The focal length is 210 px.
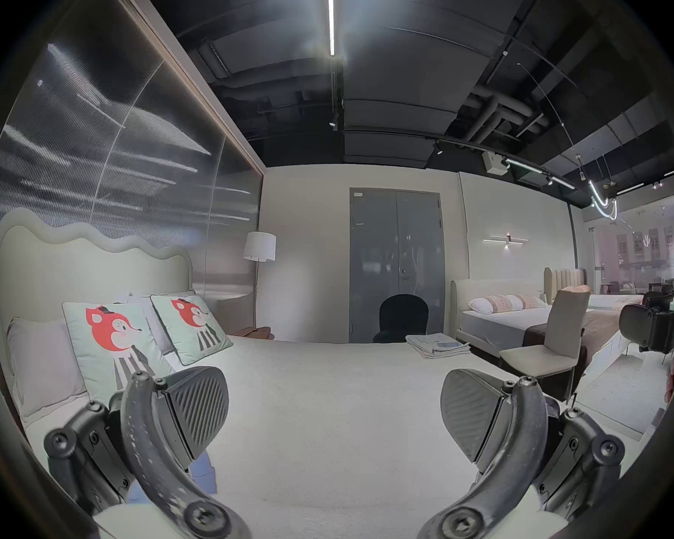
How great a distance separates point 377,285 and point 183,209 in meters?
2.530

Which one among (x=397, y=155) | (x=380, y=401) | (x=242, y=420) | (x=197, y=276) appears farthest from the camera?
(x=397, y=155)

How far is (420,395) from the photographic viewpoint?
2.067 feet

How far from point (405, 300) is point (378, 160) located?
7.287 feet

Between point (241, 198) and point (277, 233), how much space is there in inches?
30.48

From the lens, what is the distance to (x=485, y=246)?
291.3 centimetres

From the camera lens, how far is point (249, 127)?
3154 millimetres

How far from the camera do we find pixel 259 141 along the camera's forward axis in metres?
3.241

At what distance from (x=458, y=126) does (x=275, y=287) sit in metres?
4.247

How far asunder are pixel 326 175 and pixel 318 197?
397 mm

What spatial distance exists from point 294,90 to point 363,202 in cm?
199.1

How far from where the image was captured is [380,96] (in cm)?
166.8

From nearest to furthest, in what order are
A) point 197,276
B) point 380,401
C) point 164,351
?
point 380,401 < point 164,351 < point 197,276

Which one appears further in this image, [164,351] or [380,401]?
[164,351]

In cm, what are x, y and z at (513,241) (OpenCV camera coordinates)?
(314.7, -52.0, 286.9)

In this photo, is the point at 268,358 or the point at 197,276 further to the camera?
the point at 197,276

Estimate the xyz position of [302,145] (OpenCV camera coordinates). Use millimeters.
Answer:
(-594, -2126, 3165)

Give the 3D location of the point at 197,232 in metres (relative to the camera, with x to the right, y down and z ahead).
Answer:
(-1.264, -0.343, 1.628)

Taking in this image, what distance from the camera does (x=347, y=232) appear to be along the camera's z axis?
3.009 meters

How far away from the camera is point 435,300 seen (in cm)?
293.7

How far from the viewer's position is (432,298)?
9.648ft

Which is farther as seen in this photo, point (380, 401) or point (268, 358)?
point (268, 358)

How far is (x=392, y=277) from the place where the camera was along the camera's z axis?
2.969 metres
